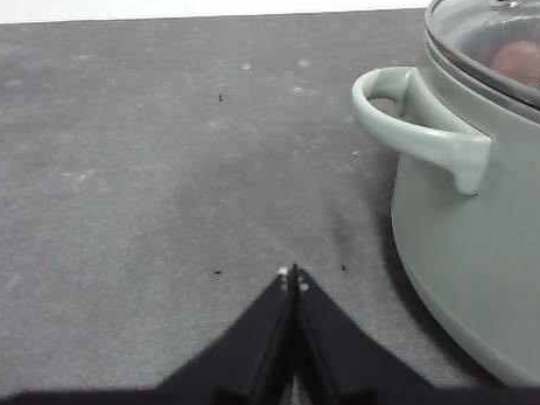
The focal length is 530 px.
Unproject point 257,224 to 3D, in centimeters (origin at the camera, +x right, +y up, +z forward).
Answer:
(-0.8, -1.4, 34.2)

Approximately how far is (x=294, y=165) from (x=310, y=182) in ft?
0.088

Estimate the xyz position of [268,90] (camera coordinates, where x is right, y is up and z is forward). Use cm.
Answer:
(-0.1, 11.0, 51.3)

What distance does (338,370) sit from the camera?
84 millimetres

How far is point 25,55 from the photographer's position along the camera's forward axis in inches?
24.39

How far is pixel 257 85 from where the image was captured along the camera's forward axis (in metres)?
0.523

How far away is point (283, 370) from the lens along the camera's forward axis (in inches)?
4.31

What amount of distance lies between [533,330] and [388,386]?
0.141 metres

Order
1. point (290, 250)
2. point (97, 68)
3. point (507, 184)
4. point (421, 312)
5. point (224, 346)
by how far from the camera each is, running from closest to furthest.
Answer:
point (224, 346) < point (507, 184) < point (421, 312) < point (290, 250) < point (97, 68)

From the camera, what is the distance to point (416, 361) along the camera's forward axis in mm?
252

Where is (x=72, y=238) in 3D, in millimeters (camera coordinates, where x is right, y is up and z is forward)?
(-123, -22, 339)

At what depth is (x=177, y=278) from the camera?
30.5cm

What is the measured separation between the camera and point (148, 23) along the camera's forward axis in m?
0.704

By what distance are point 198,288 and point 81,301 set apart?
0.206 feet

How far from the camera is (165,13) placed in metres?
0.729

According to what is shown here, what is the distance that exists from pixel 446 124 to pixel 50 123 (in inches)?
15.02

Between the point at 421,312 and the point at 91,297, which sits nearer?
the point at 421,312

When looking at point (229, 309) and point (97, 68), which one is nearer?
point (229, 309)

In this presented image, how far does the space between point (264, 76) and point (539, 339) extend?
40.6 centimetres

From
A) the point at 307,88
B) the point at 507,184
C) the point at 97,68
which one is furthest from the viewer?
the point at 97,68

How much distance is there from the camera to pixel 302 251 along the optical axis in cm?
31.9

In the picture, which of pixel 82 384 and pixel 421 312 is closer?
pixel 82 384

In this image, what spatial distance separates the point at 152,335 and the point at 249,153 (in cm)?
18.2
